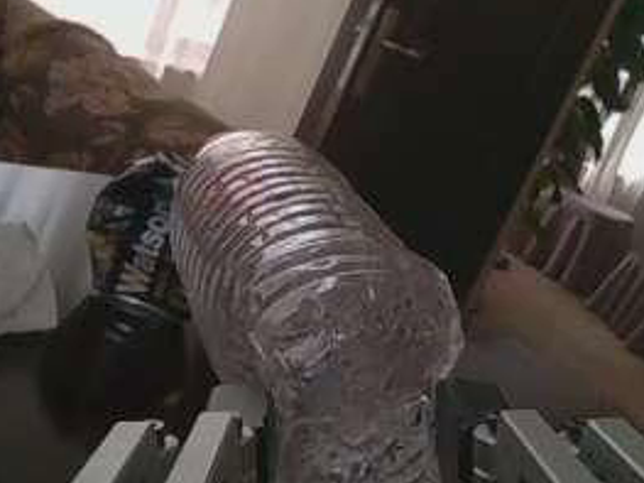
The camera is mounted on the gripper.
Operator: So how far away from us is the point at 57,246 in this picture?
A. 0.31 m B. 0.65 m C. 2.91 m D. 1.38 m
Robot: B
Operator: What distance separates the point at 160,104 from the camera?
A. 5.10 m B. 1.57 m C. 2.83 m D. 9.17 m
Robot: B
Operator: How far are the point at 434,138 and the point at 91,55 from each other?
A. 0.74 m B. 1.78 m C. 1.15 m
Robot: C
